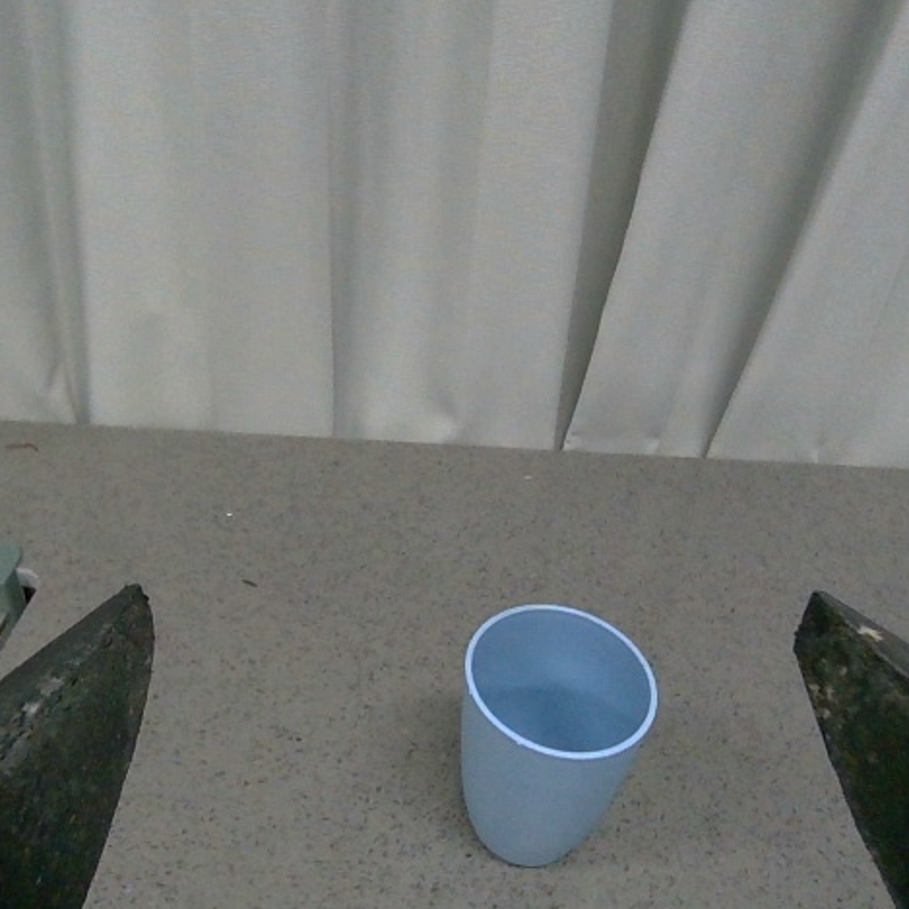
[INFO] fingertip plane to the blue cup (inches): 7.5
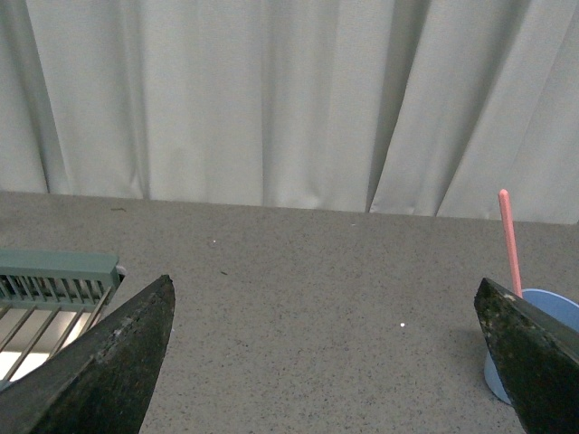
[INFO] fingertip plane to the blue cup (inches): 7.2
